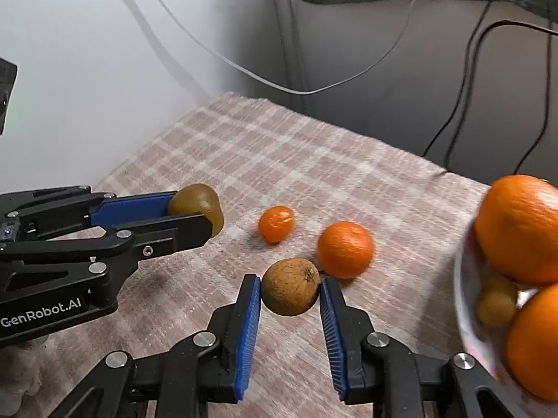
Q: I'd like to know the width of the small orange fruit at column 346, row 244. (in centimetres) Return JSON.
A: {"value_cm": 3.5}
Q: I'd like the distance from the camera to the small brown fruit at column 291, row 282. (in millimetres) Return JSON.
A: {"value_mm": 112}
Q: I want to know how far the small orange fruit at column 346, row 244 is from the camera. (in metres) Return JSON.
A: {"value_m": 0.169}
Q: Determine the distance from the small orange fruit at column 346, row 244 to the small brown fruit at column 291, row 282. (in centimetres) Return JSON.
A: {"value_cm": 6.6}
